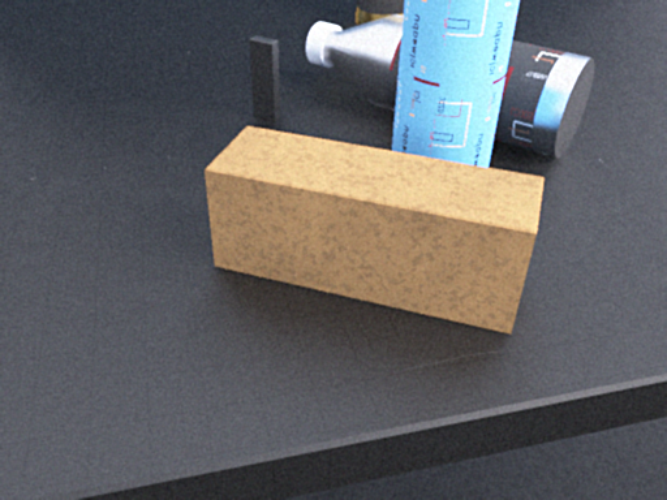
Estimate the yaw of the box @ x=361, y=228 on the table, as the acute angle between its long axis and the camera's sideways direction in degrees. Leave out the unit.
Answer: 18
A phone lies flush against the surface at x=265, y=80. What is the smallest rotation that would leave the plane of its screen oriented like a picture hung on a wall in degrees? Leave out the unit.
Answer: 0
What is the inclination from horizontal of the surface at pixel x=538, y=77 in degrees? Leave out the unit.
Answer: 43
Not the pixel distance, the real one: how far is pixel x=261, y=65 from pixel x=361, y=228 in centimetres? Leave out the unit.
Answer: 19.7
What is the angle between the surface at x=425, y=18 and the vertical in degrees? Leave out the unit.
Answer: 0
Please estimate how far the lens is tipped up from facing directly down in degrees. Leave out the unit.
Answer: 53
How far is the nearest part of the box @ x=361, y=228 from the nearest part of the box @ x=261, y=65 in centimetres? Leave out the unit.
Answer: 11.8
